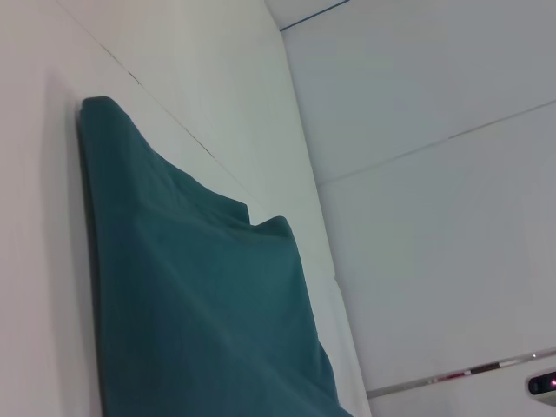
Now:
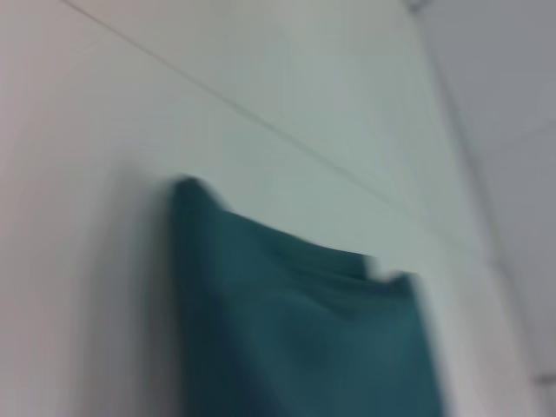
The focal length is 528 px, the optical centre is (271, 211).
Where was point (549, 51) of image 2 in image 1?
[417, 97]
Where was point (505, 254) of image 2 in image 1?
[358, 274]
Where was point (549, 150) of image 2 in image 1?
[406, 185]
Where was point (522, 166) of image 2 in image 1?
[382, 196]
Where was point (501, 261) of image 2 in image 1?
[354, 281]
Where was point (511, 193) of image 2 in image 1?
[370, 219]
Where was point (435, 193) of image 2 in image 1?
[305, 207]
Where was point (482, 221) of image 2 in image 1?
[342, 241]
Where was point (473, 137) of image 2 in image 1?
[343, 163]
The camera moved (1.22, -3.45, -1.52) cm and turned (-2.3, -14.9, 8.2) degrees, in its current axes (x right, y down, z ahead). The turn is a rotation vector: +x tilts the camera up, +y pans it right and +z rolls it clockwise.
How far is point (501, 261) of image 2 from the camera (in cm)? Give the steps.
Match in image 1: (354, 281)
Lens distortion: small
Without the rotation = (354, 281) rotated by (2.3, 14.9, -8.2) degrees = (512, 240)
Parallax in y = 240 − 261 = -21 px
Pixels from centre = 240 − 211 = 29 px
Depth = (focal length × move down − pixels from centre × move ahead) / parallax = (528 × (-3.45) − 29 × (-1.52)) / (-21) = (-1821.6 − (-44.08)) / (-21) = -1777.52 / (-21) = 84.6 cm
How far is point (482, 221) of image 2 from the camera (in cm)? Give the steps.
Match in image 1: (342, 241)
Lens distortion: small
Without the rotation = (342, 241) rotated by (2.3, 14.9, -8.2) degrees = (492, 200)
Parallax in y = 200 − 221 = -21 px
Pixels from centre = 200 − 211 = -11 px
Depth = (focal length × move down − pixels from centre × move ahead) / parallax = (528 × (-3.45) − (-11) × (-1.52)) / (-21) = (-1821.6 − 16.72) / (-21) = -1838.32 / (-21) = 87.5 cm
